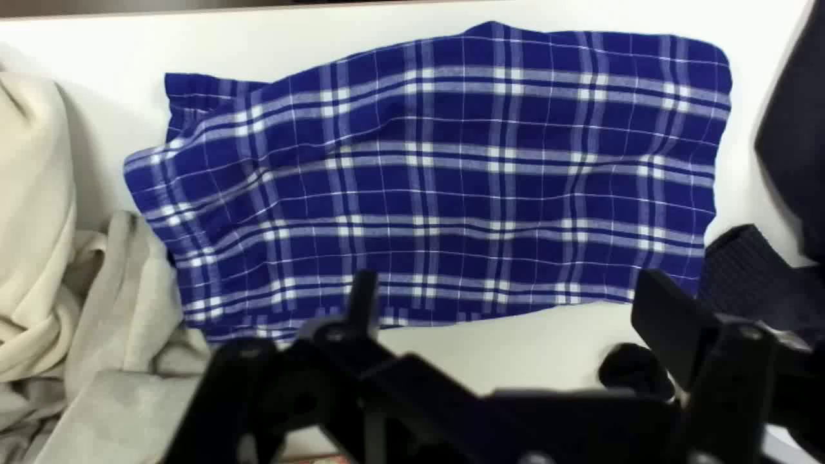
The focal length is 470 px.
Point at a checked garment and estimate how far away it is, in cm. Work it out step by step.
Pixel: (450, 173)
Endpoints: (141, 213), (718, 143)
Size in the image = sqrt((718 - 141)^2 + (213 - 143)^2) = 581 px
Real size ≈ 50.5 cm
Distance = focal length * real size / size in the image = 470 * 50.5 / 581 = 40.9 cm
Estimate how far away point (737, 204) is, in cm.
47.2
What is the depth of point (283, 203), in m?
0.434
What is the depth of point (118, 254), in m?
0.426
